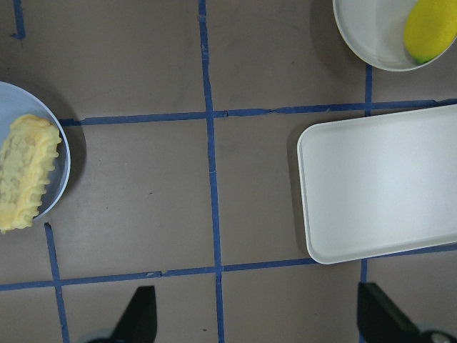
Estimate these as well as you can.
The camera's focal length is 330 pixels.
Hey, is the bread located at (25, 172) within 20 cm of your fingertips right now?
a) No
b) Yes

a

